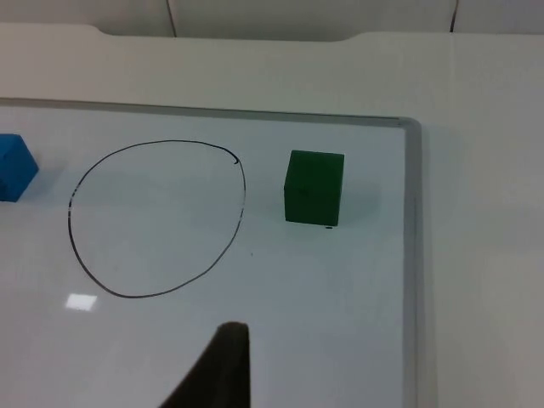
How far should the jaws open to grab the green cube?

5.0 centimetres

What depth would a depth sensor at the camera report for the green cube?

45.1 centimetres

